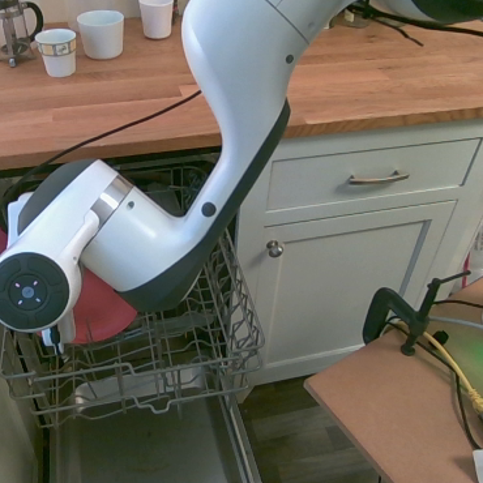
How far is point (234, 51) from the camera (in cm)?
39.5
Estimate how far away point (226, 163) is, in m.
0.454
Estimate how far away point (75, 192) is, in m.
0.477
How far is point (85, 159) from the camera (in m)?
0.504
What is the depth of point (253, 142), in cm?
43.7
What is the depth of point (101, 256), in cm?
48.8
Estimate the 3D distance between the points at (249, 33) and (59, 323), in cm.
40.6
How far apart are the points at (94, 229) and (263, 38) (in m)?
0.226
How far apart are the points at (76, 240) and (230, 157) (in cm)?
15.7
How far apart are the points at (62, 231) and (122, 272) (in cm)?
7.3
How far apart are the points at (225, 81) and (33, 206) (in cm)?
21.7
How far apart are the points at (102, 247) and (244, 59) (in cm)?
21.7
